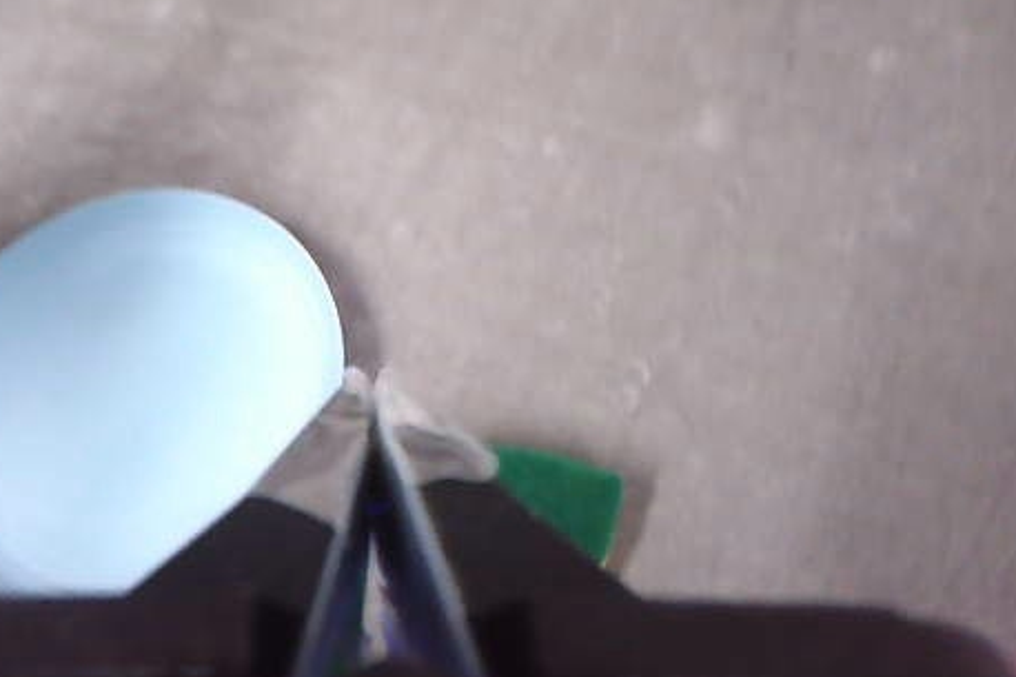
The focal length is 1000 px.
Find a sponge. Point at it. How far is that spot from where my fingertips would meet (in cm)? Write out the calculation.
Where the fingertips would meet: at (373, 403), depth ~ 13.4 cm
Sponge: at (562, 498), depth ~ 36.3 cm
Forward = object depth - fingertip depth = 36.3 - 13.4 = 22.9 cm
Right of the fingertips ~ 6.8 cm
Down from the fingertips ~ 7.9 cm
Straight-line distance = sqrt(forward**2 + right**2 + down**2) = sqrt(22.9**2 + 6.8**2 + 7.9**2) = 25.2 cm
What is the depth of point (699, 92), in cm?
49.2
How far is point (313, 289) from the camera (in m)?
0.447
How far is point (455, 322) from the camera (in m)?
0.448
